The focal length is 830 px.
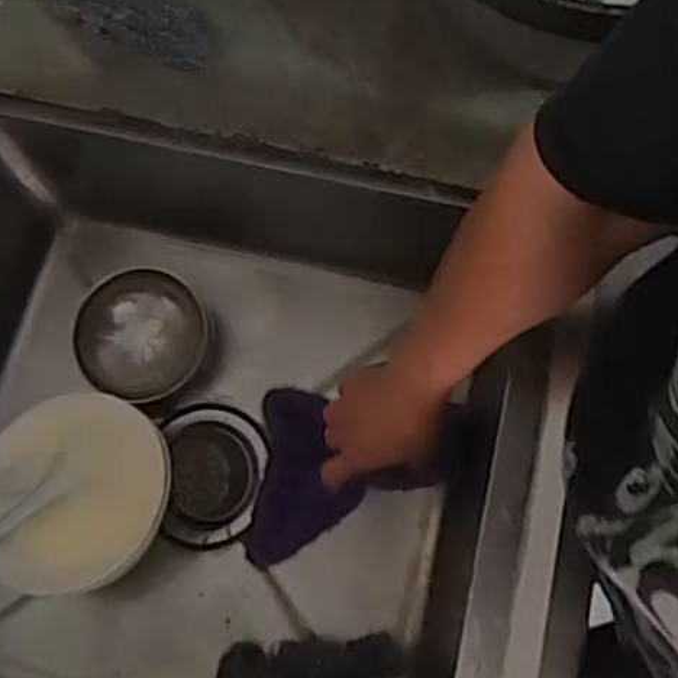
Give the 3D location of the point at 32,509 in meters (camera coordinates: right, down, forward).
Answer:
(-0.237, 0.130, 0.655)

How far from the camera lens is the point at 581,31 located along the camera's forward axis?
1.450 feet

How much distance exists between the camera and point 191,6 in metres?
0.564

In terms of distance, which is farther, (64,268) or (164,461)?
(64,268)

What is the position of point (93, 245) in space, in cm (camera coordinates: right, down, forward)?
(-23.2, -8.8, 77.2)

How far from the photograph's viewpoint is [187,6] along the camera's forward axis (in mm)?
564

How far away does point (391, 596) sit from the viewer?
0.689 meters

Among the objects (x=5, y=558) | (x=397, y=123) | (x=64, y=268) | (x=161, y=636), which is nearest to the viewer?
(x=397, y=123)

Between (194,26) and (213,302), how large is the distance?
26.9cm

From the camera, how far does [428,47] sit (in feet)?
1.864

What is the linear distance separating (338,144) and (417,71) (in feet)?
0.267

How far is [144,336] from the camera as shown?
27.91 inches

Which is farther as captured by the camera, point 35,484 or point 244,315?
point 244,315

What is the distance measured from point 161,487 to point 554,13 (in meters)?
0.448

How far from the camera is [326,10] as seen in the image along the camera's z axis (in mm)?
583

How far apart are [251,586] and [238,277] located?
259mm

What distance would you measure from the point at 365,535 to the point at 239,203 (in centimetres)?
28.8

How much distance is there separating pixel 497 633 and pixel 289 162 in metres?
0.320

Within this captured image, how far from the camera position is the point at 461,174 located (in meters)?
0.539

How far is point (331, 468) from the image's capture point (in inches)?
25.64

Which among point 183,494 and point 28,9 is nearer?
point 28,9

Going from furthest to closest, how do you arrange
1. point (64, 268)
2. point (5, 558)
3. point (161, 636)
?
point (64, 268) → point (161, 636) → point (5, 558)

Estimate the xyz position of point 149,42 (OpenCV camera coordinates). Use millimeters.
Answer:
(-133, -208, 561)
